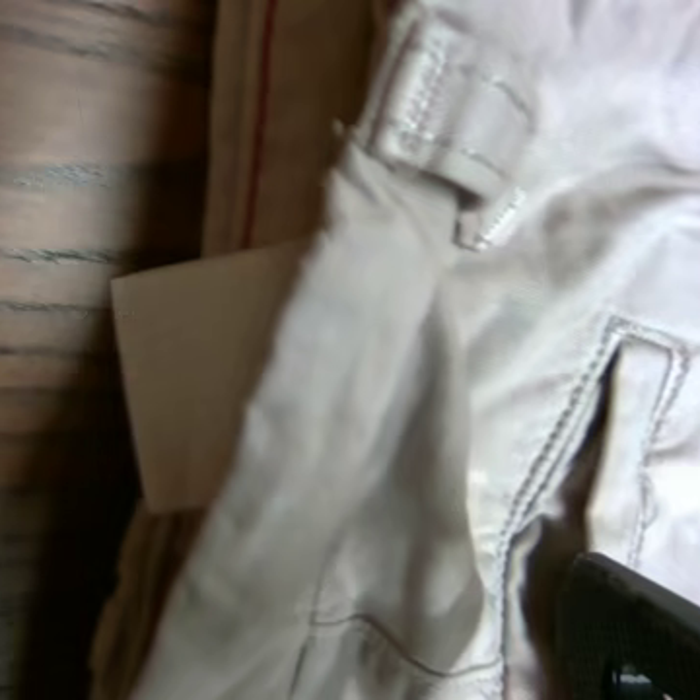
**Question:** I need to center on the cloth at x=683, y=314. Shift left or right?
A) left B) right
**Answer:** B

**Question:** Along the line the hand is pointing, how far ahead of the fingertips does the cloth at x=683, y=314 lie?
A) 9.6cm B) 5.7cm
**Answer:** B

